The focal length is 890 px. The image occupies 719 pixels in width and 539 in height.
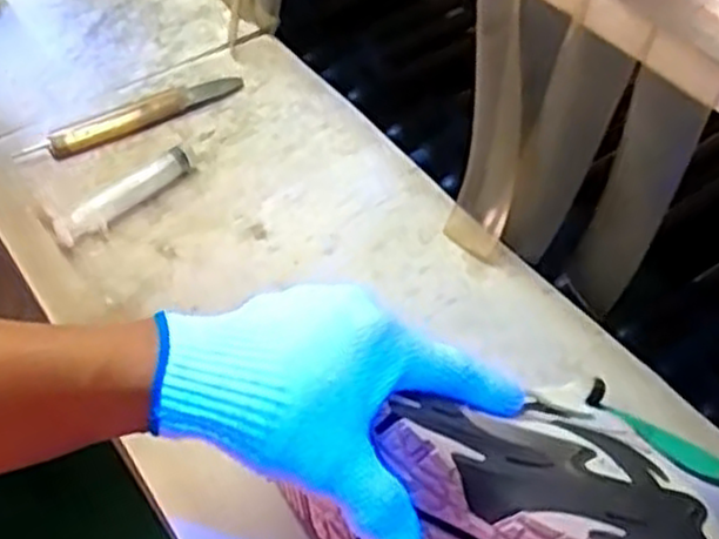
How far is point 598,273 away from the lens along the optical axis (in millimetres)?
598

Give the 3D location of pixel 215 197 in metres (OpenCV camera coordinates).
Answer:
(-0.110, -0.055, 0.676)

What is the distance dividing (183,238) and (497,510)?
336 millimetres

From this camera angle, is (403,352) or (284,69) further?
(284,69)

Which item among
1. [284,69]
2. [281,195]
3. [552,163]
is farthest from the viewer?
[284,69]

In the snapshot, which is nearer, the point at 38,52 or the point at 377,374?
the point at 377,374

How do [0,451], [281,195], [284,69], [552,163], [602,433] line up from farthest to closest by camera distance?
1. [284,69]
2. [281,195]
3. [552,163]
4. [602,433]
5. [0,451]

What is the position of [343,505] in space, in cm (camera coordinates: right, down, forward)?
(-0.7, 11.0, 41.4)

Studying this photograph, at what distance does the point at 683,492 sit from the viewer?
0.430 metres

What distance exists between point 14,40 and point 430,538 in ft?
2.057

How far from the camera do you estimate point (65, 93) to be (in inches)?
30.46

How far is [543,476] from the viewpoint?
1.352 feet

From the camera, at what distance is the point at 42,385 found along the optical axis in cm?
39.3

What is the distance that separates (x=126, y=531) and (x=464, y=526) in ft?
3.101

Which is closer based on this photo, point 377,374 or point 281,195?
point 377,374

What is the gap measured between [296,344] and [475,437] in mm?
96

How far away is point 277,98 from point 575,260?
0.302 m

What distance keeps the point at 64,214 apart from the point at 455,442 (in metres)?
0.382

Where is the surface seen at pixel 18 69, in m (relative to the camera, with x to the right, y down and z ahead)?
(-0.303, -0.177, 0.787)

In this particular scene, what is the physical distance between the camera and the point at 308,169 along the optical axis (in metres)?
0.711

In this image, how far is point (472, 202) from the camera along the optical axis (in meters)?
0.652

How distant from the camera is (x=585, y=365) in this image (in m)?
0.584

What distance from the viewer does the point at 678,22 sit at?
17.95 inches
